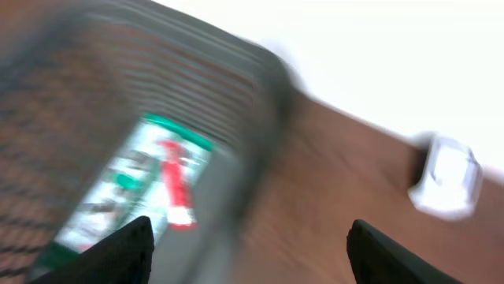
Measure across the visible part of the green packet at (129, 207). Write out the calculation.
True size ≈ 14.7 cm
Edge pixels: (95, 182), (163, 232)
Size in pixels = √((163 − 95)² + (232 − 182)²) = 84 px
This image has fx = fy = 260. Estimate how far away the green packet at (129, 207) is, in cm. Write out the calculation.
Depth = focal length × true size ÷ size in pixels = 260 × 14.7 ÷ 84 = 45.5 cm
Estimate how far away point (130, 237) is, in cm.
7.8
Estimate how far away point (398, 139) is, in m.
0.587
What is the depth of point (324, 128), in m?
0.578
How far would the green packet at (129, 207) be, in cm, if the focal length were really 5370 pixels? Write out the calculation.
Depth = focal length × true size ÷ size in pixels = 5370 × 14.7 ÷ 84 = 939.8 cm
